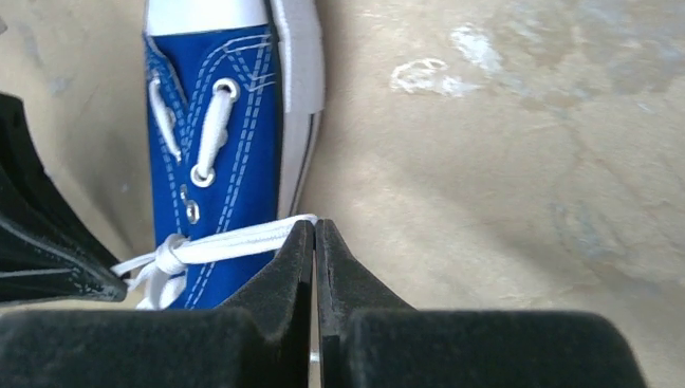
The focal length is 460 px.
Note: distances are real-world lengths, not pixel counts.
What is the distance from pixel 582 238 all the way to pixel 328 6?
0.13 metres

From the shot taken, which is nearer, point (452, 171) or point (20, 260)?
point (452, 171)

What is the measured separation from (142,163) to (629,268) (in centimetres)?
23.9

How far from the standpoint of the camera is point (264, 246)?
6.38 inches

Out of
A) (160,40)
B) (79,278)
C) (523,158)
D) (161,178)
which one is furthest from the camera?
(79,278)

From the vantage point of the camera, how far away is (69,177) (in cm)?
29.9

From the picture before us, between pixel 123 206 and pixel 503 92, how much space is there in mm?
228

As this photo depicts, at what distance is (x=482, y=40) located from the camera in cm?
16.3

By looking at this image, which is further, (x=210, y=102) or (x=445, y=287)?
(x=445, y=287)

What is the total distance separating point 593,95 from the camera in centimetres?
15.1

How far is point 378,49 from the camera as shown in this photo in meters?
0.18

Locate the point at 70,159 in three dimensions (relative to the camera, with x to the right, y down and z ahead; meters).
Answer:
(-0.182, -0.023, 0.295)

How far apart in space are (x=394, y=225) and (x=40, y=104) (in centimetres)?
26.3

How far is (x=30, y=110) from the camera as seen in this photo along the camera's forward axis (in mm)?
308

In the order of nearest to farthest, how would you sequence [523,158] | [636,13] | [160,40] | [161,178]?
[636,13]
[523,158]
[160,40]
[161,178]

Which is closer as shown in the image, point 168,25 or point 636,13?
point 636,13

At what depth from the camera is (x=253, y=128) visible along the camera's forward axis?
170 mm

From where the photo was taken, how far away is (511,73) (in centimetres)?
16.1

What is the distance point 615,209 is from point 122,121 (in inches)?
9.83

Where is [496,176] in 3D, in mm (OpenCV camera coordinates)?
(56, -7, 170)

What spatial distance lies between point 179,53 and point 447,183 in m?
0.12

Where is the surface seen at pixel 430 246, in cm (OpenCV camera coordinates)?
(3.5, 2.1, 18.7)

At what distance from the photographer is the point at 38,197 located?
0.22m
